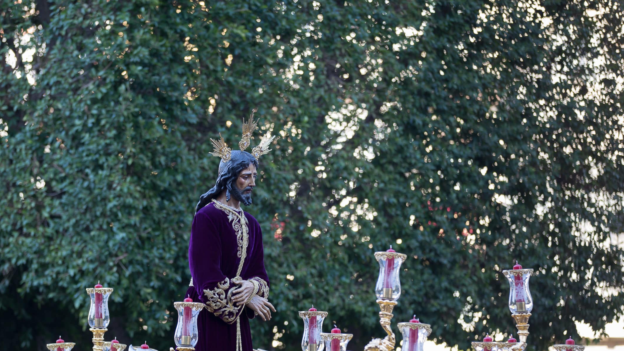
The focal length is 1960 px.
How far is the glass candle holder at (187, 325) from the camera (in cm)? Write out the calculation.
Opposite edges: (189, 297), (189, 347)
Actual size ≈ 31.0 cm
Apparent size = 347 - 297 = 50 px
Distance = focal length · actual size / apparent size = 1960 · 31.0 / 50 = 1215.2 cm
